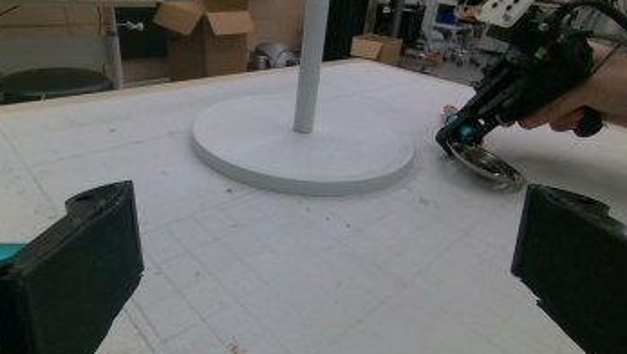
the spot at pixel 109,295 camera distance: 3 inches.
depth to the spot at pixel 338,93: 23 inches.
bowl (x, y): 488,165
